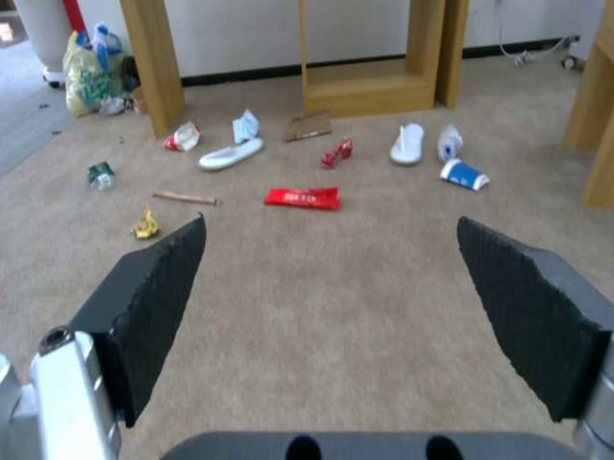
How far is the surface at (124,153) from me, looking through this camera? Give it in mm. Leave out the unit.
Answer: 1311
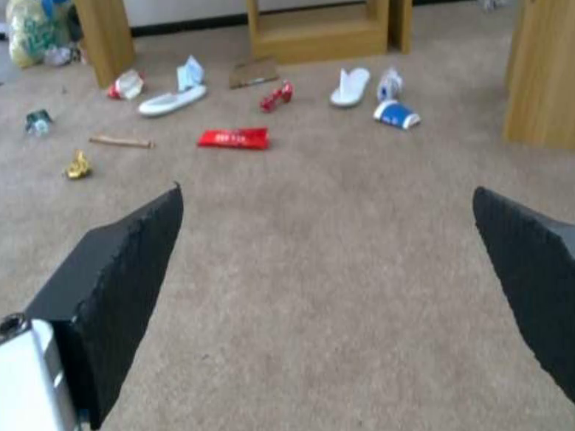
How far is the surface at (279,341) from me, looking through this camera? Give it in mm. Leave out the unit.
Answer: 624
